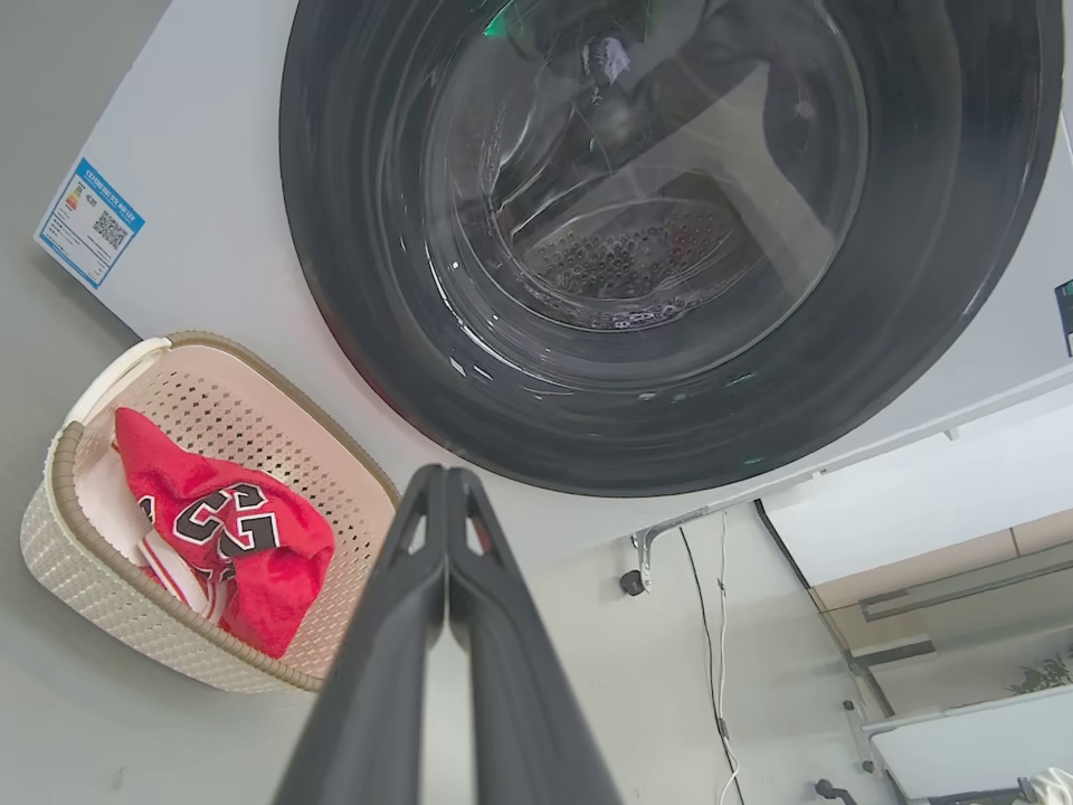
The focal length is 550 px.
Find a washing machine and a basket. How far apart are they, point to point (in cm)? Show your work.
Washing machine: at (651, 249), depth ~ 43.0 cm
Basket: at (228, 409), depth ~ 50.5 cm
Difference in the image plane ~ 38.6 cm
Depth difference = 50.5 - 43.0 = 7.5 cm
Distance = sqrt(difference in the image plane**2 + depth difference**2) = sqrt(38.6**2 + 7.5**2) = 39.3 cm
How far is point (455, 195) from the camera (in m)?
0.424
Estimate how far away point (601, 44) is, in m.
0.358
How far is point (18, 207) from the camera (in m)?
0.514
